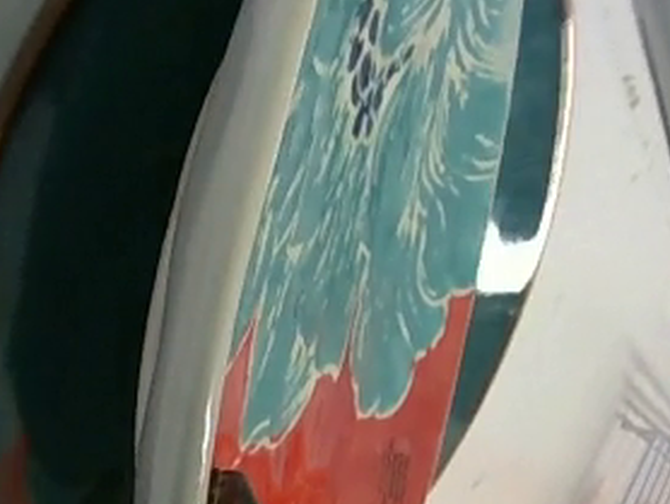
**Question:** The point at (613, 341) farther than the point at (102, 490) by? Use inches.
**Answer:** about 15.0 inches

**Question:** What is the distance between the point at (198, 464) and the point at (618, 88), measured point to point? Use inches.
**Answer:** about 13.3 inches

**Question:** Distance of the point at (618, 88) from camera < 8 inches?
**Answer:** no

**Question:** What is the distance between the camera and the point at (639, 324)? Use inches.
**Answer:** about 21.0 inches

**Question:** I want to know how far the point at (222, 493) is from the camera. Use inches.
**Answer:** about 4.9 inches

**Question:** What's the distance to the point at (591, 100) from the camera position? Use inches.
**Answer:** about 15.2 inches

**Question:** What is the depth value of the point at (198, 464)? Use inches.
**Answer:** about 4.0 inches

**Question:** Give the 3D distance separating the point at (222, 493) and the point at (591, 100). Use inches.
**Answer:** about 11.7 inches

